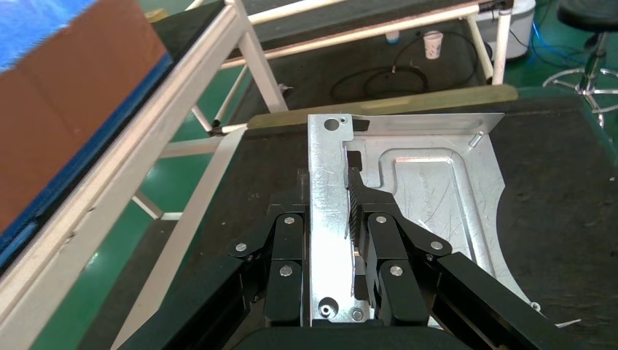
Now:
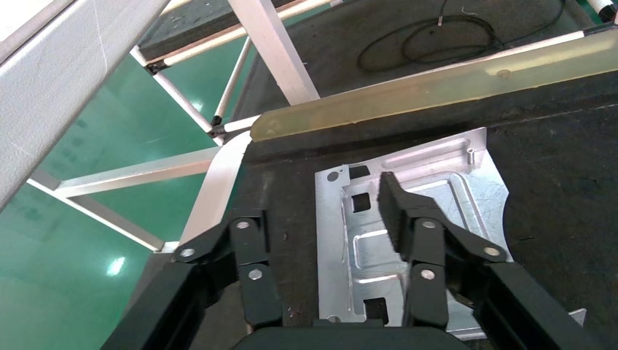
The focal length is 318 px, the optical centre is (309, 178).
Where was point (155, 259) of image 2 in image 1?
[154, 225]
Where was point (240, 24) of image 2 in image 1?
[244, 56]
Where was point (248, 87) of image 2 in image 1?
[244, 100]
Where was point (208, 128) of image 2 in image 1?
[209, 128]
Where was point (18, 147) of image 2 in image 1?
[182, 111]
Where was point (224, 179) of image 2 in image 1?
[229, 149]
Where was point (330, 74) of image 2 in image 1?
[310, 97]
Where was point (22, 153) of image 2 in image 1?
[182, 113]
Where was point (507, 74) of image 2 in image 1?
[368, 109]
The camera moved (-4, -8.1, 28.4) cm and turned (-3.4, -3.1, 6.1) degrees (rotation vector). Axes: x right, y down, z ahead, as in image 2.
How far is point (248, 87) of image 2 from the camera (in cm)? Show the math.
Same point in image 1: (244, 100)
Lens distortion: small
Corrected for the turn = (244, 100) rotated by (3.4, 3.1, -6.1) degrees = (252, 87)
Disparity in x = 252 - 248 = 4 px, too small to triangulate
Depth by eye: about 130.0 cm
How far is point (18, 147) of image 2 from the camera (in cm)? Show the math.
Same point in image 1: (182, 111)
Lens distortion: small
Corrected for the turn = (182, 111) rotated by (3.4, 3.1, -6.1) degrees = (193, 106)
Disparity in x = 193 - 18 = 175 px
Pixels from centre = 193 - 309 = -116 px
Depth = (focal length * move right - pixels from centre * move ahead) / disparity = (318 * (-4) - (-116) * 28.4) / 175 = (-1272 - (-3294.4)) / 175 = 2022.4 / 175 = 11.6 cm
